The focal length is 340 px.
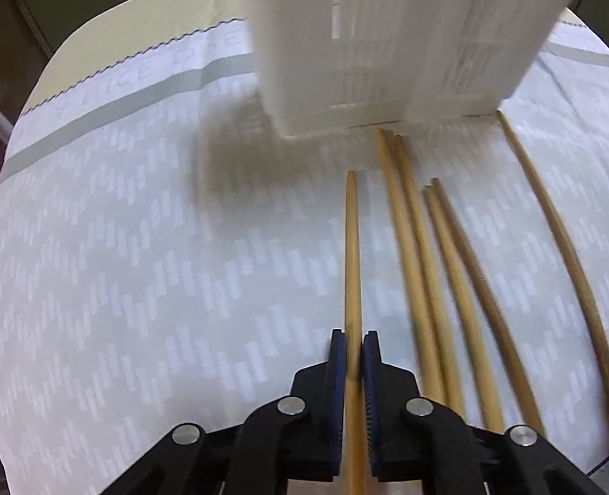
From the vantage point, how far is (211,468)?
0.216 feet

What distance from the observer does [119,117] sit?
18.4 centimetres

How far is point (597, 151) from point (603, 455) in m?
0.191

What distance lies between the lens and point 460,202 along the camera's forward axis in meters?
0.146

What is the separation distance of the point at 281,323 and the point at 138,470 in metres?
0.084

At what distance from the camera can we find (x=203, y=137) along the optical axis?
0.554 feet

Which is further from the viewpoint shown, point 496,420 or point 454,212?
point 454,212

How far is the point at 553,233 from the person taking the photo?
13.7 centimetres

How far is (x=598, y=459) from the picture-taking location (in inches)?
3.64

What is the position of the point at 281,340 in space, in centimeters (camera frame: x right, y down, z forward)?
(-1.0, 3.7, 13.0)

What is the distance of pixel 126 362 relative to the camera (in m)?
0.131

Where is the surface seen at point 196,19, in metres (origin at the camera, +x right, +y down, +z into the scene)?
(-0.096, -0.186, 0.219)

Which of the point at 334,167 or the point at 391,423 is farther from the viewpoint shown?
the point at 334,167

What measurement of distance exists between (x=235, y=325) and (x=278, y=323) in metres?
0.018

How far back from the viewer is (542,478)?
42 millimetres

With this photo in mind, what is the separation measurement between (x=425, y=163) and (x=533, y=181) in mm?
63

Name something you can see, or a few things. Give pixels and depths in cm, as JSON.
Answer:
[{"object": "white bin", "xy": [399, 13], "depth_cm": 9.5}, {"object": "desk", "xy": [111, 241], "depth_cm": 15.2}]
